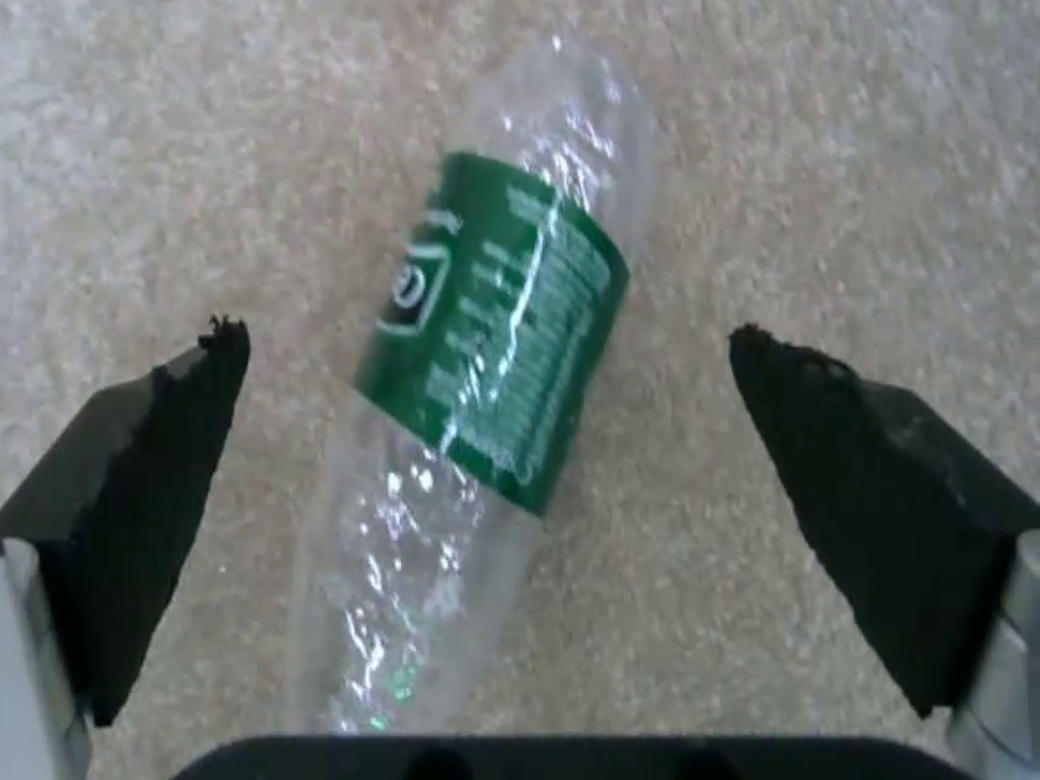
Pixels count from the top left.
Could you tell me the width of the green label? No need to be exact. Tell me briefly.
The estimated width of the green label is 5 centimetres.
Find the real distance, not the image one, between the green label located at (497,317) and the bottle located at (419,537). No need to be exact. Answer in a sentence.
A string stretched from the green label located at (497,317) to the bottle located at (419,537) would measure 4 centimetres.
